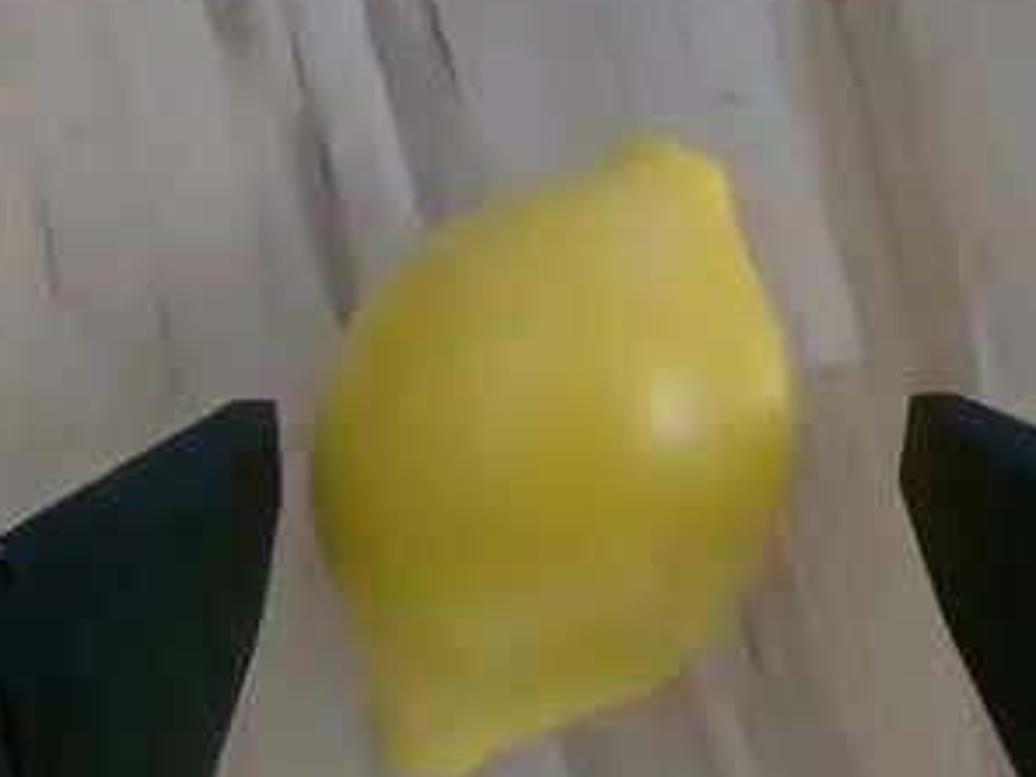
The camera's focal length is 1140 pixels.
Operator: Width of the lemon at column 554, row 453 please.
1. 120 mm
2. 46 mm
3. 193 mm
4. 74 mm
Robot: 2
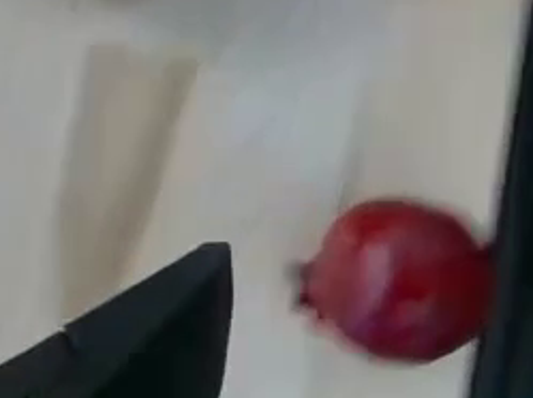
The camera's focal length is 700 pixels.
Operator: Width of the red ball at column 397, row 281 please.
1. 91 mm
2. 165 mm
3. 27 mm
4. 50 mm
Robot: 4
